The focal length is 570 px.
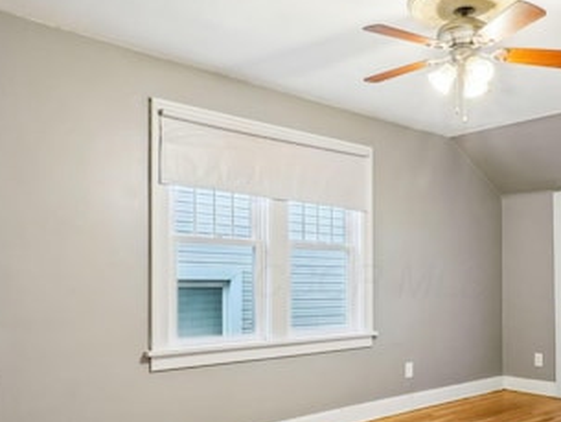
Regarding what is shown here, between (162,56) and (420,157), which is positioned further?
(420,157)

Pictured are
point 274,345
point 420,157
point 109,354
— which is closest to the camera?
point 109,354

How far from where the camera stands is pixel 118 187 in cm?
355

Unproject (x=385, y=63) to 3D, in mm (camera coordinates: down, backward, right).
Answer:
(-913, -3637, 675)

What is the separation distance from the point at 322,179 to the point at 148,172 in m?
1.36

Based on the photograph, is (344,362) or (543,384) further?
(543,384)

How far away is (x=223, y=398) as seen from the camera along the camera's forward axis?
12.3ft

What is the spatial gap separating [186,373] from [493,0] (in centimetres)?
272

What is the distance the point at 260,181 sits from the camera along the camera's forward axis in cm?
408

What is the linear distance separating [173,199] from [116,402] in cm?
128

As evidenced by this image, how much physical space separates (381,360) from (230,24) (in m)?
2.84

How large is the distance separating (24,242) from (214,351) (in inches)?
49.7

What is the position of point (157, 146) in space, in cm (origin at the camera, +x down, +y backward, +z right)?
(-37, -369, -72)

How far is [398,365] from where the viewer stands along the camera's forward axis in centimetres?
471

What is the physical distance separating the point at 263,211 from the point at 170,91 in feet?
3.27

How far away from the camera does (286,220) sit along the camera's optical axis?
4266 millimetres

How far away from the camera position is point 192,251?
387 cm

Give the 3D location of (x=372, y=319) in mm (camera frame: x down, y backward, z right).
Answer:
(905, -4591, 770)

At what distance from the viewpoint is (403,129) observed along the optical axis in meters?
5.03

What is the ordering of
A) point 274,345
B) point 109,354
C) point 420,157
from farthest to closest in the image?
point 420,157
point 274,345
point 109,354

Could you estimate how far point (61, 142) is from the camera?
134 inches

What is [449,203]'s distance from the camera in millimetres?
5275
